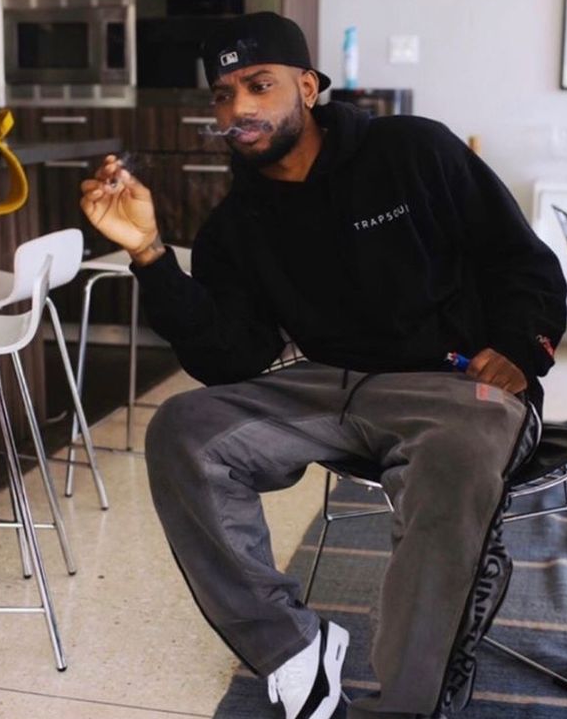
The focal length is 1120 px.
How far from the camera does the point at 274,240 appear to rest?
2113 mm

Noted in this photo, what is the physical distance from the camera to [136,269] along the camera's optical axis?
6.31ft

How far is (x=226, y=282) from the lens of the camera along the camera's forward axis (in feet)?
7.10

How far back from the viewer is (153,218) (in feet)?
6.15

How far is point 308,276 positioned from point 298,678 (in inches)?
28.6

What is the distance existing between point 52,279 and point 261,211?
67cm

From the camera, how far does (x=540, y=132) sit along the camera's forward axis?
5078 mm

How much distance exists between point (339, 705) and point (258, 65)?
3.84 feet

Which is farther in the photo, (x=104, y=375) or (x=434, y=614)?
(x=104, y=375)

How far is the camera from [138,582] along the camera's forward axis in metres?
2.58

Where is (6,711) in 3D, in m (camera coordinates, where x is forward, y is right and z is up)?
(2.02, -0.50, -0.64)

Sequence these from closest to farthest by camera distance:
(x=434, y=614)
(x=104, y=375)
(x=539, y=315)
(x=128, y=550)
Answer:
1. (x=434, y=614)
2. (x=539, y=315)
3. (x=128, y=550)
4. (x=104, y=375)

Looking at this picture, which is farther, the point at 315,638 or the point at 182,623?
the point at 182,623

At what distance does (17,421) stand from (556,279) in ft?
6.94

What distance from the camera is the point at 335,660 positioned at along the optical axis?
198 centimetres

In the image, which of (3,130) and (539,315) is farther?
(3,130)

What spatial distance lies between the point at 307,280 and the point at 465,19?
11.0 ft

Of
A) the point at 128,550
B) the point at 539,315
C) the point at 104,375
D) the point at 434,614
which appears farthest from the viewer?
the point at 104,375

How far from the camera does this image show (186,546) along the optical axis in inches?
74.3

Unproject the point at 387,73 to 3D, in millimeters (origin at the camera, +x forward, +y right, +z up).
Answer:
(5167, 477, 1308)

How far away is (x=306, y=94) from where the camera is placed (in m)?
2.15

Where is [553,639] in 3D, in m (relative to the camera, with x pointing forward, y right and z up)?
(2.30, 0.56, -0.58)

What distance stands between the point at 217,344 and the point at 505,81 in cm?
344
